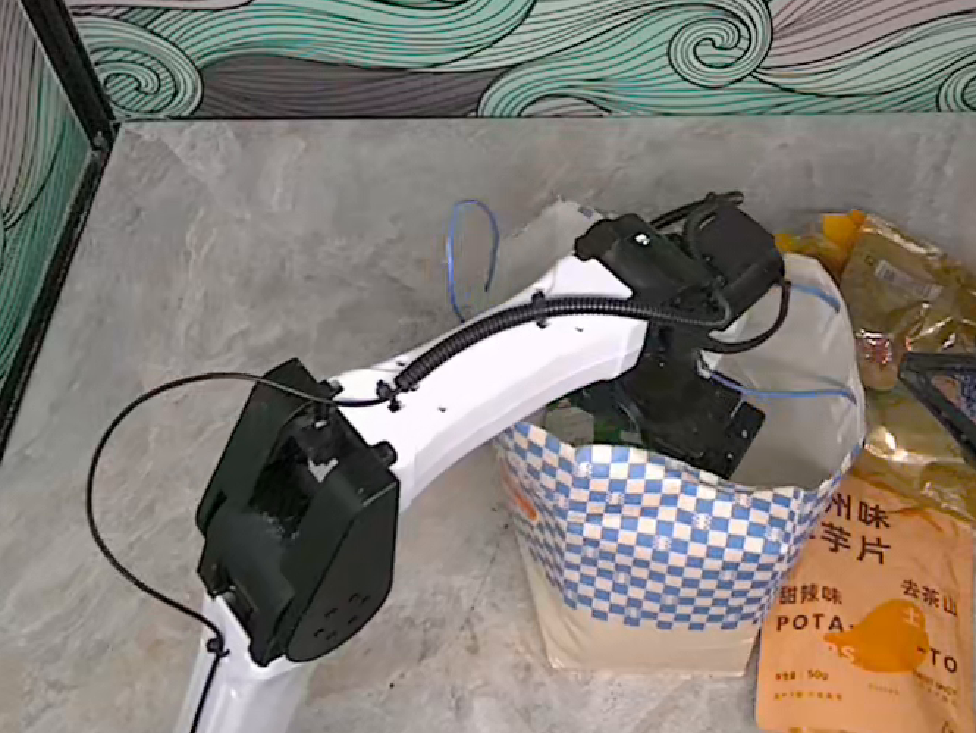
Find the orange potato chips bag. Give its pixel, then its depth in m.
(878, 576), 0.866 m
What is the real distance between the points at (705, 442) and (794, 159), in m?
0.55
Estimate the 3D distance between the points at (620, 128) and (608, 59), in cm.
8.5
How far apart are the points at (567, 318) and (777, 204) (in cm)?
64.8
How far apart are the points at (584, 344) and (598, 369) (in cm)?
2.9
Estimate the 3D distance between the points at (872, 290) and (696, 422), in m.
0.31
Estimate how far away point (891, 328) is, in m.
0.95
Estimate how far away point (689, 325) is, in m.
0.63
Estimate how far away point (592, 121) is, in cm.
127.3
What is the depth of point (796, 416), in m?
0.85
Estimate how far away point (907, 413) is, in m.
0.92
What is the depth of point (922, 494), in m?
0.90
